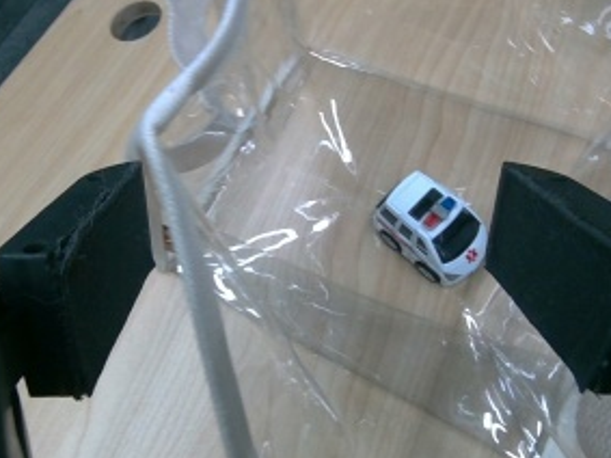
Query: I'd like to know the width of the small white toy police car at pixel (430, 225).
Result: The estimated width of the small white toy police car at pixel (430, 225) is 6.3 cm.
